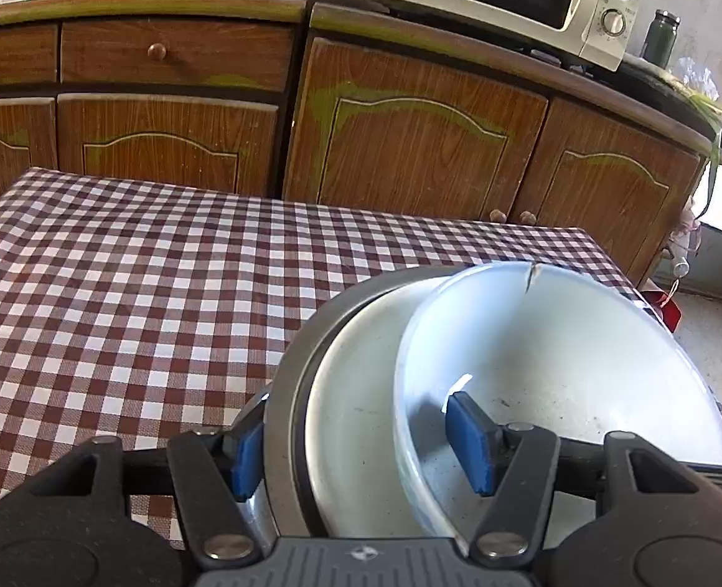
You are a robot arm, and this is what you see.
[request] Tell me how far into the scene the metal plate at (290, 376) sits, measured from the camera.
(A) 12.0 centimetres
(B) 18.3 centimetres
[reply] A
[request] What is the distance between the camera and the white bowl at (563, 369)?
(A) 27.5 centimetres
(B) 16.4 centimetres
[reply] B
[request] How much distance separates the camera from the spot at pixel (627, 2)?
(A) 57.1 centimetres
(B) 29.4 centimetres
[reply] A
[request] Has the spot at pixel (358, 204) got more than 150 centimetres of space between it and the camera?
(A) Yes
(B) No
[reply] B
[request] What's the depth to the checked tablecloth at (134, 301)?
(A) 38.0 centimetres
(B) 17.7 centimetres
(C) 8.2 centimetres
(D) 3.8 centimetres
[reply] A
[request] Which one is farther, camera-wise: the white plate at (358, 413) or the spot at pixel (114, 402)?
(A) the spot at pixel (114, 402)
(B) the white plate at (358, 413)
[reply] A
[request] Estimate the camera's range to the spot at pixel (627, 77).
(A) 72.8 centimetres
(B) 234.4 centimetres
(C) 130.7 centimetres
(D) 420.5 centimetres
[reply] A
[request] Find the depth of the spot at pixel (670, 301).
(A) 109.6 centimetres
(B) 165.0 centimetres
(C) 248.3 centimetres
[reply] A
